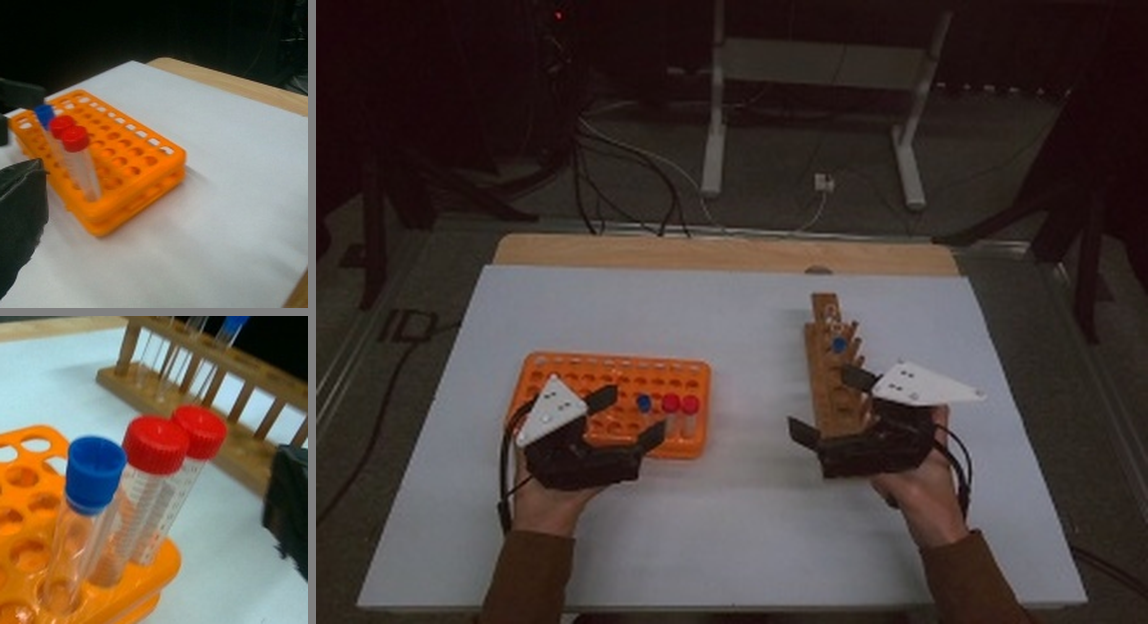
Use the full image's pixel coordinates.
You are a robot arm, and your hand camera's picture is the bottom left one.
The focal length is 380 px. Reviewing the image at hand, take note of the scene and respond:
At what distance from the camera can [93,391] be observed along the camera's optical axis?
386mm

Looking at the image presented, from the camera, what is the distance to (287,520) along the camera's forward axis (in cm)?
9.2

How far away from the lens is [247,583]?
0.26 m

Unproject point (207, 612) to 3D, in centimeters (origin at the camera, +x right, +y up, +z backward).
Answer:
(2.9, -8.1, -22.8)

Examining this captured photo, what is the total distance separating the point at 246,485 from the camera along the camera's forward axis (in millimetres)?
334

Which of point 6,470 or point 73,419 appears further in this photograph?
point 73,419

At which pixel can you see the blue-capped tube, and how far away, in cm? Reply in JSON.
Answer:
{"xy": [84, 513], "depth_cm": 10.6}

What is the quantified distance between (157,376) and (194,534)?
0.21 metres

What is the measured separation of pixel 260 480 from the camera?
1.066 ft

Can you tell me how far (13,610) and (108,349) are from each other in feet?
1.31

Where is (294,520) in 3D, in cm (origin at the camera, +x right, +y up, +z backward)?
(3.0, -1.1, -8.9)

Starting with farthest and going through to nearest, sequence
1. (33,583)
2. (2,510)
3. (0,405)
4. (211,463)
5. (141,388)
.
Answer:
(141,388) → (211,463) → (0,405) → (2,510) → (33,583)

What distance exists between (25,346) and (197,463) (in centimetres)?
35.6

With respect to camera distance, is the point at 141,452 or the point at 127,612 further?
the point at 127,612

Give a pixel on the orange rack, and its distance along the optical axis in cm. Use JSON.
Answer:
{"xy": [0, 581], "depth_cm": 14.8}

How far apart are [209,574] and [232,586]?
0.58 inches

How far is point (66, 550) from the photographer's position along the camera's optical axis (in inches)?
4.77

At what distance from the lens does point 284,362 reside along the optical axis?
107.7 cm

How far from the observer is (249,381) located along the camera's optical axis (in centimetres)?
30.4
